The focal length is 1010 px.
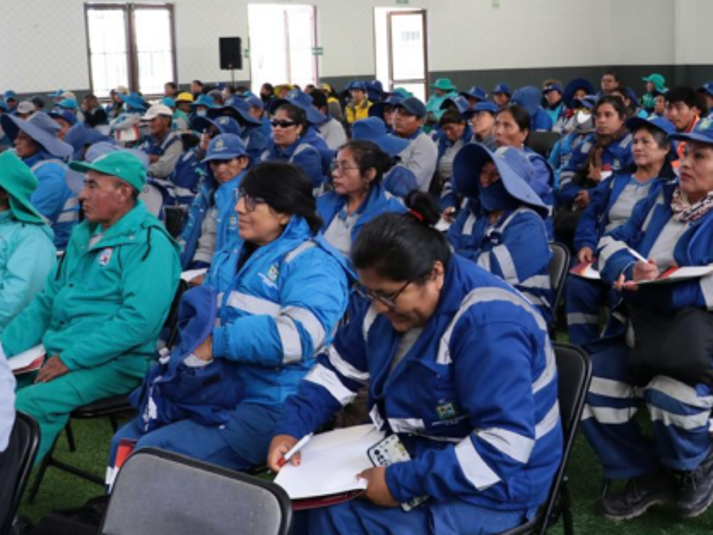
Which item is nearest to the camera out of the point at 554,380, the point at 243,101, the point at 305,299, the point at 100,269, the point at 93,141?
the point at 554,380

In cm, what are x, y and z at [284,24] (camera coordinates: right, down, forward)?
(-143, -491, 2065)

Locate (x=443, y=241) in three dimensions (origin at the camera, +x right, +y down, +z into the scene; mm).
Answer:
(233, -68, 2689)

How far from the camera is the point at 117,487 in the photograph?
260 centimetres

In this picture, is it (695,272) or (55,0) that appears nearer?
(695,272)

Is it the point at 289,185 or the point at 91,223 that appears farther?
the point at 91,223

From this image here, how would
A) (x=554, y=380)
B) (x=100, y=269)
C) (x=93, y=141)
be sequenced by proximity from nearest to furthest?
(x=554, y=380)
(x=100, y=269)
(x=93, y=141)

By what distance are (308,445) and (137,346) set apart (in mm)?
1410

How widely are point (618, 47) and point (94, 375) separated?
2676 cm

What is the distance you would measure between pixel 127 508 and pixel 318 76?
19.1 meters

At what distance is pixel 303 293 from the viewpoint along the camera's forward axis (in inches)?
138

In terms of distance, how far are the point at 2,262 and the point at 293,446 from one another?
2.33 m

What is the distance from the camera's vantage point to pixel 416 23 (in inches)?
913

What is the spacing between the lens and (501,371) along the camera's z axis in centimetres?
254

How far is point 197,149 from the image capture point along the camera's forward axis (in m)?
9.02

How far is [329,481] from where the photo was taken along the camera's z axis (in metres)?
2.59

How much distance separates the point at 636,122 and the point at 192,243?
2.68 meters

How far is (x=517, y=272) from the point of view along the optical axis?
465cm

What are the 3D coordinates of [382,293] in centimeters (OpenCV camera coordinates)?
(7, 7, 265)

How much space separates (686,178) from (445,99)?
825 cm

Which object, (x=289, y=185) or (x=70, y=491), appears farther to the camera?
(x=70, y=491)

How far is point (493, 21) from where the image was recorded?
978 inches

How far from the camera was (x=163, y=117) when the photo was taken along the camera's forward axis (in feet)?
35.5
